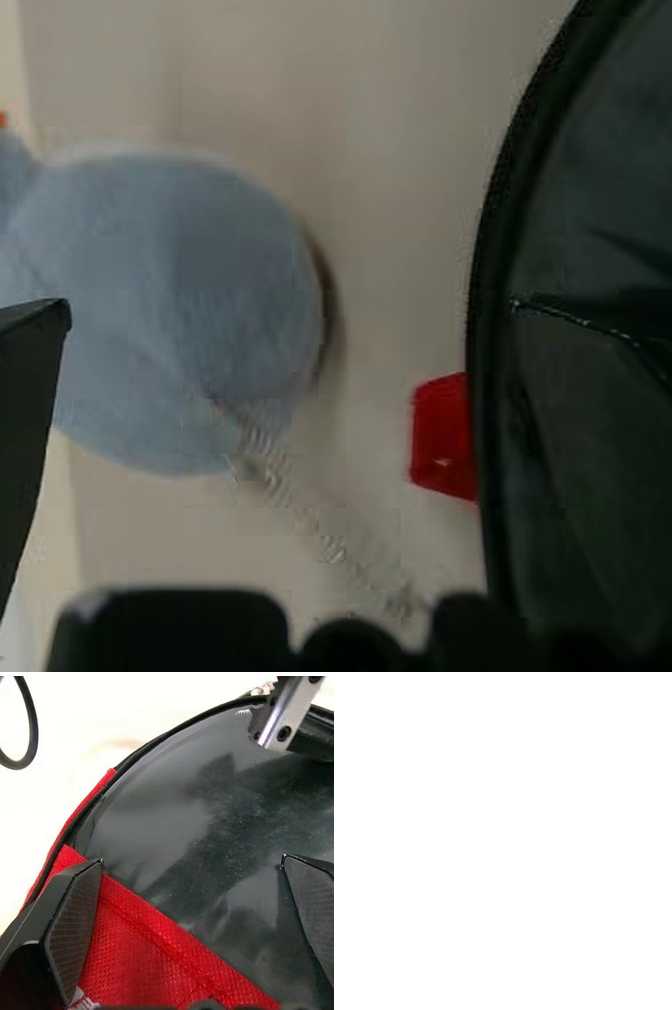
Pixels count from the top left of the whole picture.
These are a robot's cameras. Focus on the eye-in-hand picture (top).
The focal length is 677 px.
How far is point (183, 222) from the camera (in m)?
0.14
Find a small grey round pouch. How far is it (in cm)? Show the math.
Position in the image: (150, 306)
Edges: (102, 455), (147, 152)
Span in pixels = √((147 - 102)² + (455 - 152)²) = 306 px
True span ≈ 6.5 cm
Depth = focal length × true span / span in pixels = 677 × 6.5 / 306 = 14.4 cm
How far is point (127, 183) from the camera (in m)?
0.14
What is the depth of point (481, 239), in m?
0.12
